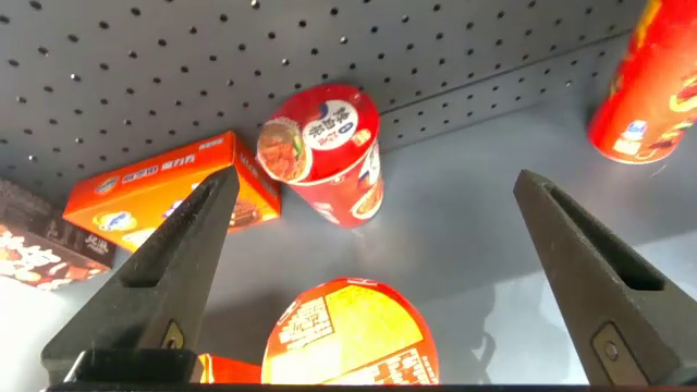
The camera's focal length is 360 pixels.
does point 626,255 sit closer to the lens than point 381,355 does
a) Yes
b) No

a)

Estimate depth: point 640,270.
a) 45 millimetres
b) 82 millimetres

b)

Along the viewing direction, how far away is point 636,315?
a) 72 millimetres
b) 40 millimetres

a)

Please tell me the depth of point 657,255 as seen from the camera.
a) 182 millimetres
b) 265 millimetres
c) 125 millimetres
d) 385 millimetres

b)

